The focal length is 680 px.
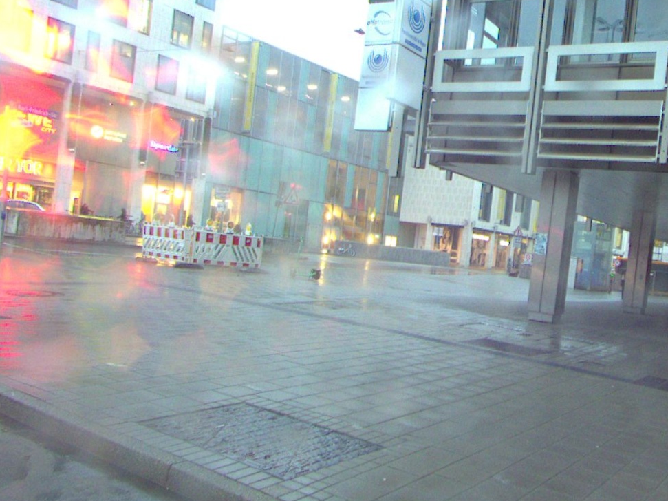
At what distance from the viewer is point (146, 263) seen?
832 inches

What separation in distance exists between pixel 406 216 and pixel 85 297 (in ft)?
227

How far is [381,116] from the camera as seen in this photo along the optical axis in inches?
659

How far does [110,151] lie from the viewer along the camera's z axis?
2157 inches

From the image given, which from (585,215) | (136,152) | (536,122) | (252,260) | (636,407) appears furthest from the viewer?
(136,152)

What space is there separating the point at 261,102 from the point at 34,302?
181 ft

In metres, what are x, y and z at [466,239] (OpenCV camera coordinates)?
(14.63, -1.21, 73.71)

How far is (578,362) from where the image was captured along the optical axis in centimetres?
920

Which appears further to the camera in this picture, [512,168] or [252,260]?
[252,260]

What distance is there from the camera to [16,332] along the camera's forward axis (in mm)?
8214

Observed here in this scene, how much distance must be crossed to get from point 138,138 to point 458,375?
4831 cm

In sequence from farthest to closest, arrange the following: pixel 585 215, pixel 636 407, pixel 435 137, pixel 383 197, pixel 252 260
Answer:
pixel 383 197 > pixel 585 215 > pixel 252 260 > pixel 435 137 > pixel 636 407

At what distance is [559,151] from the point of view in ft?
43.1

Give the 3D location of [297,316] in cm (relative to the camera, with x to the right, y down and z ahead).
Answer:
(-54, 103, 1121)

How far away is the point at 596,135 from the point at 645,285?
8.43 m

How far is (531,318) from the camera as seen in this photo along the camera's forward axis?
13767 millimetres

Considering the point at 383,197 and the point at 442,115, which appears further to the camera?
the point at 383,197

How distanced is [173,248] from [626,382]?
49.9 ft

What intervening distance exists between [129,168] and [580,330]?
47.8 meters

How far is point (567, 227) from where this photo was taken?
44.3 feet

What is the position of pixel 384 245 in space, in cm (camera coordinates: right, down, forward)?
(523, -47, 6763)

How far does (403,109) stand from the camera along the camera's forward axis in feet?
53.7

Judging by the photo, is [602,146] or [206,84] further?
[206,84]
